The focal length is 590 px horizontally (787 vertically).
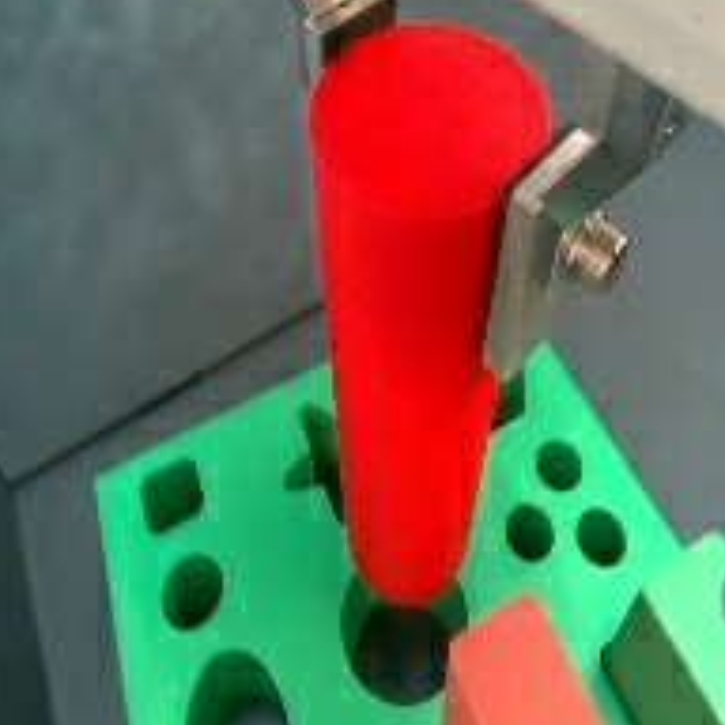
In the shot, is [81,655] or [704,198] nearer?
[81,655]

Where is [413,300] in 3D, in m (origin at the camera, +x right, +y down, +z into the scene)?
(0.010, -0.009, 0.120)

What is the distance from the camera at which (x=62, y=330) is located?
34.6cm

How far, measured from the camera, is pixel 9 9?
329mm

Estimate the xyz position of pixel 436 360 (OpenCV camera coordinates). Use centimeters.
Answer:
(1.7, 0.0, 13.2)

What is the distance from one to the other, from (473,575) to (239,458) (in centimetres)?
11.8

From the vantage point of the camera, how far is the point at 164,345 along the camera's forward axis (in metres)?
0.365

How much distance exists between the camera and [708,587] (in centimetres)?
19.0

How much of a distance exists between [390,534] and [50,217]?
0.262 meters

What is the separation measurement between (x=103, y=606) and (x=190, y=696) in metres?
0.098

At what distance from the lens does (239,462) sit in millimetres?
286

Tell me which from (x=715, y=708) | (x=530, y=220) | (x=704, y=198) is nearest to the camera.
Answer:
(x=530, y=220)

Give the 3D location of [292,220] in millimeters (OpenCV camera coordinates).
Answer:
(-45, -69, 386)

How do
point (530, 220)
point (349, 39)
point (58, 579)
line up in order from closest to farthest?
point (530, 220) < point (349, 39) < point (58, 579)

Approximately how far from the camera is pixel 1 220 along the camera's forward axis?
1.092 feet

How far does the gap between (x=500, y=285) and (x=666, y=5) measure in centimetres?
5.6

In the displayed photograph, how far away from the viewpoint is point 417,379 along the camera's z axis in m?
0.136

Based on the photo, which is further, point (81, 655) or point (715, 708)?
point (81, 655)

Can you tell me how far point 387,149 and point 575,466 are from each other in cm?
20.1

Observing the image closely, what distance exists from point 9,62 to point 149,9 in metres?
0.078

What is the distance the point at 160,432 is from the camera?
1.179ft

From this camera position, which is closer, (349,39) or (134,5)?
(349,39)

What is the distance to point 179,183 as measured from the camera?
1.186 feet
